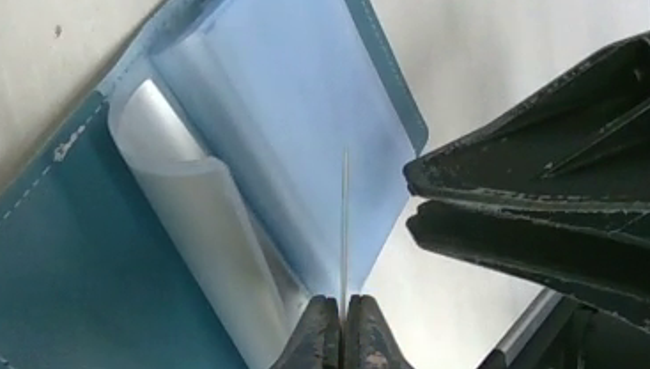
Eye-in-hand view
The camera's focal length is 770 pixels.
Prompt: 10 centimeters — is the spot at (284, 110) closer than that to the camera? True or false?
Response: False.

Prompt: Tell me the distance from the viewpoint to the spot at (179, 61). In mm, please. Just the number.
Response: 179

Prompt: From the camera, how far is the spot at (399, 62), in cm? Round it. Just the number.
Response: 27

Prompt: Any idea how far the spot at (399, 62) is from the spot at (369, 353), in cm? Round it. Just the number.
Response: 18

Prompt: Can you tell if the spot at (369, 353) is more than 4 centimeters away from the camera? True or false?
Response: True.

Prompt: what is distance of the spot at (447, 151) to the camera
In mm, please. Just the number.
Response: 224

